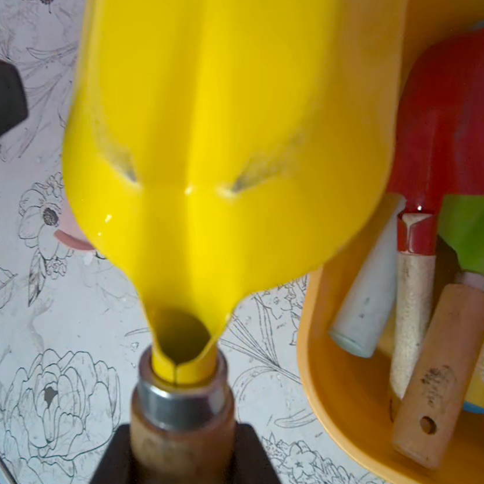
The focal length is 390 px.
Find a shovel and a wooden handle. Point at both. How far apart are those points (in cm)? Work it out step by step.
Shovel: at (463, 91), depth ≈ 20.1 cm
Wooden handle: at (432, 402), depth ≈ 17.5 cm
Difference across the image ≈ 14.1 cm
Depth difference = 20.1 − 17.5 = 2.6 cm
Straight-line distance = √(difference across the image² + depth difference²) = √(14.1² + 2.6²) = 14.3 cm
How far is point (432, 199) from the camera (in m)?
0.202
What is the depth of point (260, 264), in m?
0.062
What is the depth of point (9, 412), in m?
0.361
